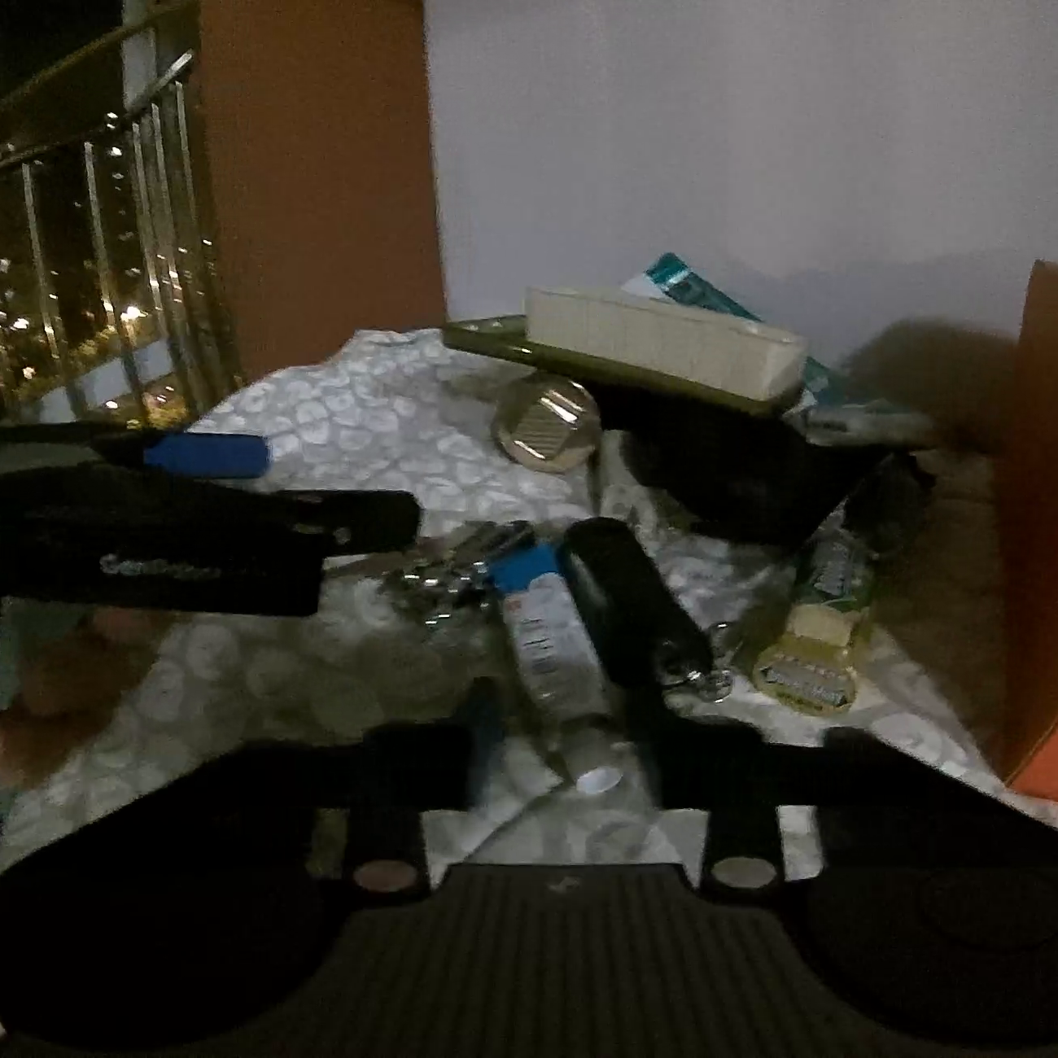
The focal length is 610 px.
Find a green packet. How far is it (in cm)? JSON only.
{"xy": [818, 627], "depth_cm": 15.8}
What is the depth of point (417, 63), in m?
0.327
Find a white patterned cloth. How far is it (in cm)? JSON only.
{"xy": [364, 424], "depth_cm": 31.6}
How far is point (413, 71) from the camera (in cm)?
32.8
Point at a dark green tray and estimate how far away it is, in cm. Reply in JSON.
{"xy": [615, 366], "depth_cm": 23.1}
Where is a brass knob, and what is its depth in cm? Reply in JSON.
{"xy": [547, 424], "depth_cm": 25.2}
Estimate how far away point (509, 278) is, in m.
0.409
